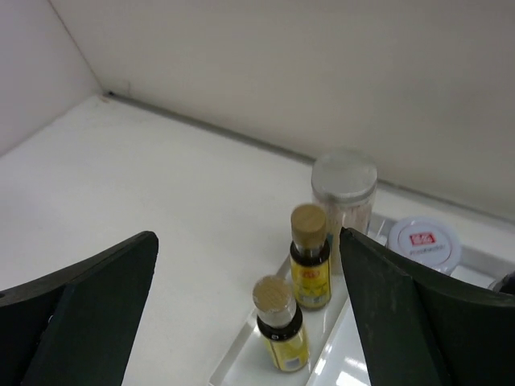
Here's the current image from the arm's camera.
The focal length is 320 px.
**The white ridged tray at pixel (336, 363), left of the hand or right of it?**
Looks like right.

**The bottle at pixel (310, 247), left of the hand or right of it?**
Looks like right.

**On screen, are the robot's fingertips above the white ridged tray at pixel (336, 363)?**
Yes.

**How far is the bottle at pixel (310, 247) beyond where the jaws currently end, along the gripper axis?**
I'd say 2.1in.

